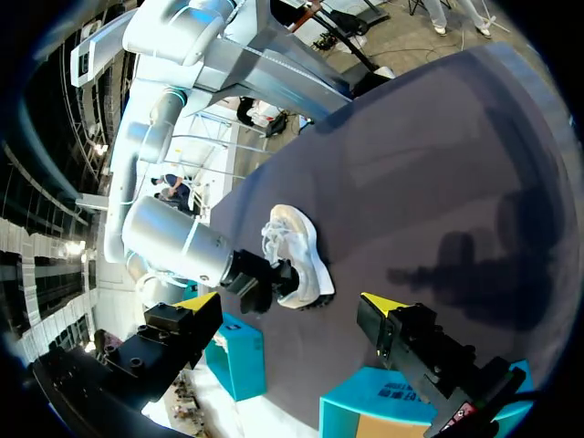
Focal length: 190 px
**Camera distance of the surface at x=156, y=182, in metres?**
3.004 metres

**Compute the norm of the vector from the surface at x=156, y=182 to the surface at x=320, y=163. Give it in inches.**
145.7 inches

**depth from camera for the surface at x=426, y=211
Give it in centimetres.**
27.9 centimetres

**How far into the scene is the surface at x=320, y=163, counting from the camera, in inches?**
19.7 inches

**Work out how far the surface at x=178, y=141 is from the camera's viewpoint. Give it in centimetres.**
301.5 centimetres

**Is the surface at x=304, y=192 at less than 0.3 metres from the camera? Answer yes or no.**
no

